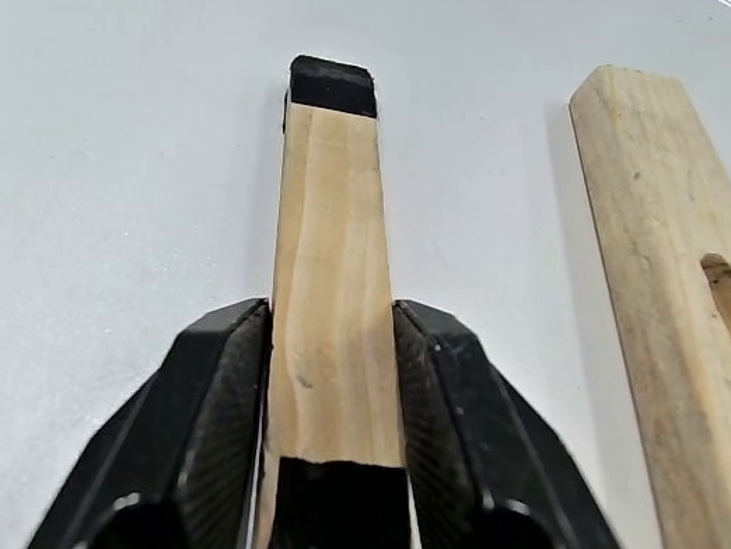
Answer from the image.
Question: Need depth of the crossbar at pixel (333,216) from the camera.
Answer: 10.5 centimeters.

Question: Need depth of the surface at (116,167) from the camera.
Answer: 11.3 centimeters.

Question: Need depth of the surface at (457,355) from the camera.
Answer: 7.1 centimeters.

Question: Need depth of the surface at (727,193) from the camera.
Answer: 14.2 centimeters.

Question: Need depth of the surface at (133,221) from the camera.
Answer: 10.7 centimeters.

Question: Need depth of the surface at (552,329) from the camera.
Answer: 12.3 centimeters.

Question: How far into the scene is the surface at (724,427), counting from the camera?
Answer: 9.6 centimeters.

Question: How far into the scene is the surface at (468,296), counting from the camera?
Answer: 12.2 centimeters.

